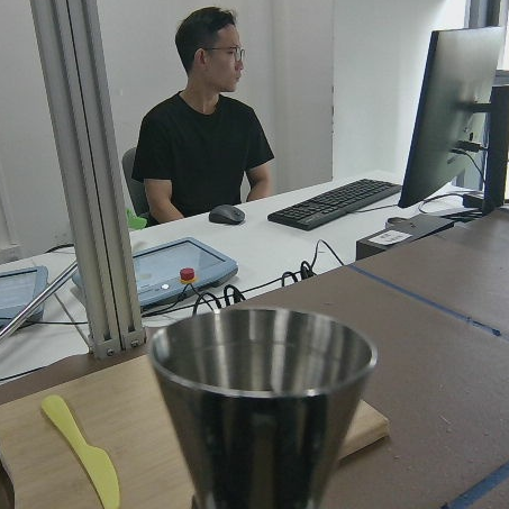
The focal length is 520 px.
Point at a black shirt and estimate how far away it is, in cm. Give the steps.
Position in the image: (203, 152)
Opposite edges: (149, 112), (242, 179)
Apparent size = √((242 - 149)² + (179 - 112)²) = 115 px
Real size ≈ 40.7 cm
Distance from the camera = focal length · real size / apparent size = 520 · 40.7 / 115 = 184.0 cm
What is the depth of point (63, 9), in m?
0.520
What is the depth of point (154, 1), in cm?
250.5
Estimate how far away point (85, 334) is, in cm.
92.0
